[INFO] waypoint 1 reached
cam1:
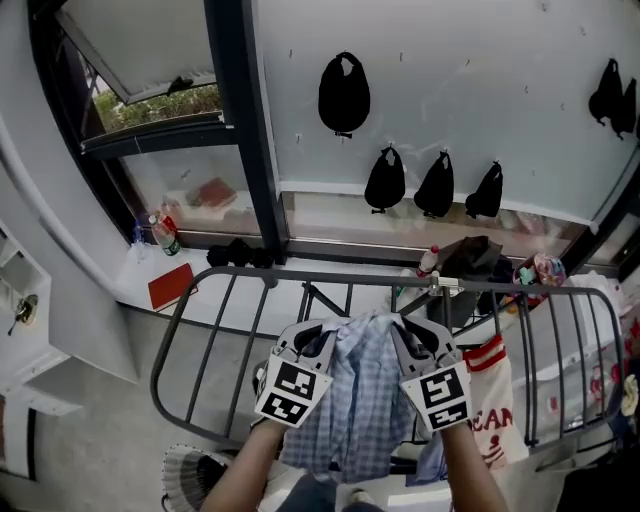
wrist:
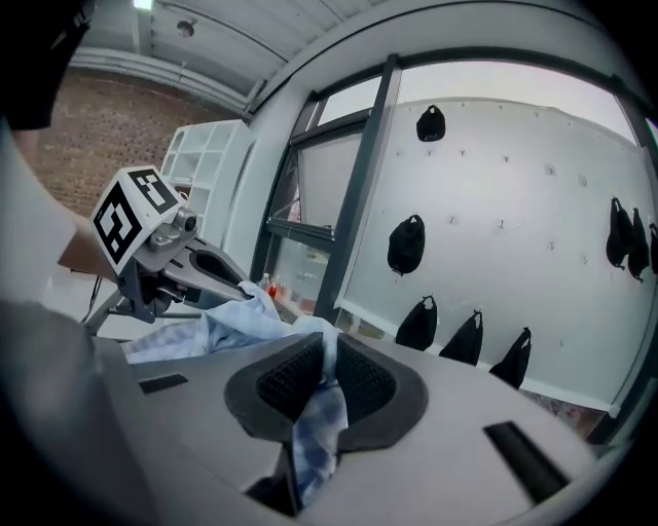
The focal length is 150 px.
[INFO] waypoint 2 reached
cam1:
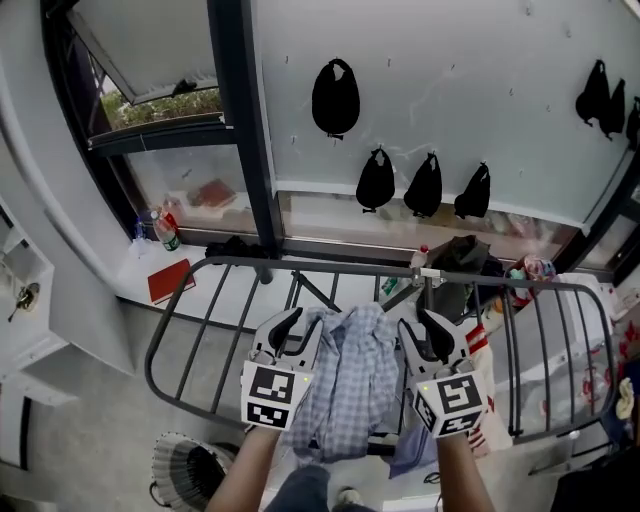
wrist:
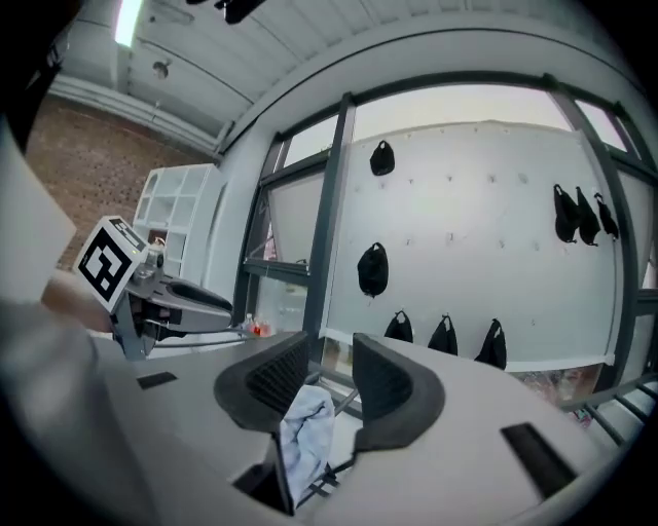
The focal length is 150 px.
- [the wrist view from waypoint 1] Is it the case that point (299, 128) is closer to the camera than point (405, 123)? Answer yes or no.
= No.
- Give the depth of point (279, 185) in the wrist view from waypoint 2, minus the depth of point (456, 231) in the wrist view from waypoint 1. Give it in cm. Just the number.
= 84
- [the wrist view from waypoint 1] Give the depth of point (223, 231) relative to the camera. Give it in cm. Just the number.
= 131
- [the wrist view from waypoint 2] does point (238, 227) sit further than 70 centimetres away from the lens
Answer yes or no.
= Yes.
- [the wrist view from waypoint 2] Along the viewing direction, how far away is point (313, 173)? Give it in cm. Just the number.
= 110
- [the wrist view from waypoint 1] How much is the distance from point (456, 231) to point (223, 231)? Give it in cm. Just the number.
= 170
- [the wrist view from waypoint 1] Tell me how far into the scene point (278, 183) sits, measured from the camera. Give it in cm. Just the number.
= 127
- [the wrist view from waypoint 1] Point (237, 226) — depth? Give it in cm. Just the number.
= 119
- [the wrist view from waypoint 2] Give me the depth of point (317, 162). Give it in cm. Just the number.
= 99
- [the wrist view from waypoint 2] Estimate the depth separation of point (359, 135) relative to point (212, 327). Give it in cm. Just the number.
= 79
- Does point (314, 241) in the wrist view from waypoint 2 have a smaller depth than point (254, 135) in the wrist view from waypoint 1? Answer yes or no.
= Yes.
